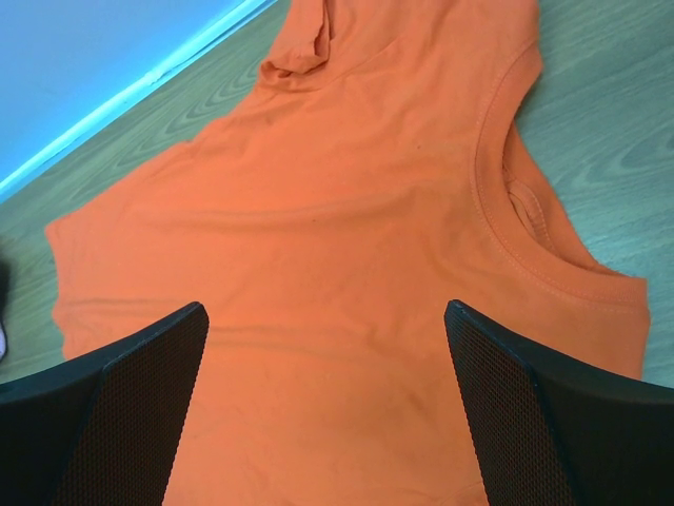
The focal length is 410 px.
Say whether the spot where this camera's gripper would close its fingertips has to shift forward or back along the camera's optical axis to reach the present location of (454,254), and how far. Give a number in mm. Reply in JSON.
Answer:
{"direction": "forward", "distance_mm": 160}

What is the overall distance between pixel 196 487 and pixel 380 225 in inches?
12.11

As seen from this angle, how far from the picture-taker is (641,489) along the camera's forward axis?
5.6 centimetres

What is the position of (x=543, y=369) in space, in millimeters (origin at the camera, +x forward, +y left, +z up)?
(84, -42, -23)

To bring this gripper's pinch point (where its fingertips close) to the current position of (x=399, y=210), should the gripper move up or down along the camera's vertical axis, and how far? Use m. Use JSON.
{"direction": "up", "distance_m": 0.056}

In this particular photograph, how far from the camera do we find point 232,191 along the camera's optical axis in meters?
0.42

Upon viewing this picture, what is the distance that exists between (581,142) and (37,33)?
0.54 meters

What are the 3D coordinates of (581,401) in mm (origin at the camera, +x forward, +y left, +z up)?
(65, -38, -23)

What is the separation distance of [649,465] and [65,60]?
2.003 feet

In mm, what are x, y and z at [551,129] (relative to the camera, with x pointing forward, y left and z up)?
(289, -149, 89)

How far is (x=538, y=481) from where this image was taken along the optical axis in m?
0.08

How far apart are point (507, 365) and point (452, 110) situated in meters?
0.27

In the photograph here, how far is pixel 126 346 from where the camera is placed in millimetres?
103

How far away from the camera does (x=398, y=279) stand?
327 mm

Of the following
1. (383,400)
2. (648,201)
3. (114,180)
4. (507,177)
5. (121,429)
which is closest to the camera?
(121,429)

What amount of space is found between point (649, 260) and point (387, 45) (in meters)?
0.26

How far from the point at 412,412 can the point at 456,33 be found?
0.30 metres

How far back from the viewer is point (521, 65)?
0.987 ft

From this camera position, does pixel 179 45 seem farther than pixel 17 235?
No

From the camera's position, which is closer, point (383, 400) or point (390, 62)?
point (383, 400)

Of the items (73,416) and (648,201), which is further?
(648,201)

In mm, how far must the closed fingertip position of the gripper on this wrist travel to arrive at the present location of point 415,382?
188

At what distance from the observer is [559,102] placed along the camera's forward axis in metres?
0.29

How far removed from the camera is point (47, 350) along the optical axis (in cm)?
53.9

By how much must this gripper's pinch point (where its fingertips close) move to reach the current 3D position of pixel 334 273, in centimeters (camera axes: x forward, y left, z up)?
(20.5, -0.1, 0.4)

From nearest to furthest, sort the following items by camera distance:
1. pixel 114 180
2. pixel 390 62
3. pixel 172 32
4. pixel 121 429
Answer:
pixel 121 429 < pixel 390 62 < pixel 172 32 < pixel 114 180

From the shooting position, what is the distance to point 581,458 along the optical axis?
0.213 ft
